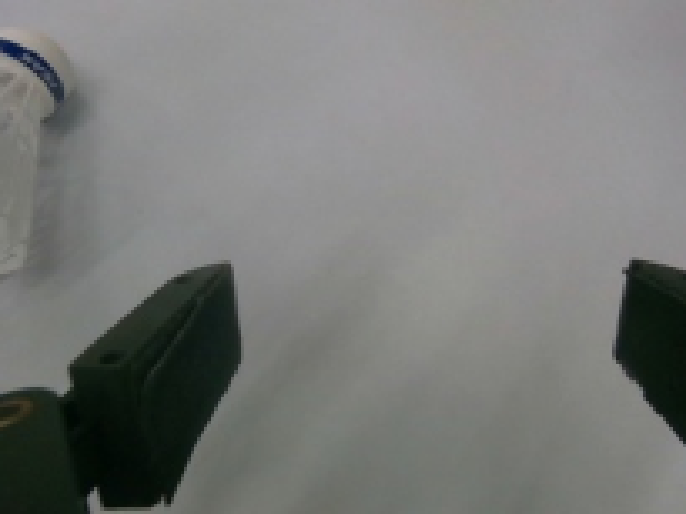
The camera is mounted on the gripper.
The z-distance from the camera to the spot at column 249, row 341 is 0.159m.
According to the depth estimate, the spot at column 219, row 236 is 0.169m from the camera.
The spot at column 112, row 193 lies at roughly 0.170m from the camera.
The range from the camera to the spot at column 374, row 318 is 0.166m.
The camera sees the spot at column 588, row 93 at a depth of 0.212m.
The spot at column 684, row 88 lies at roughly 0.220m from the camera.
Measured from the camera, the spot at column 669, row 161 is 0.205m away.
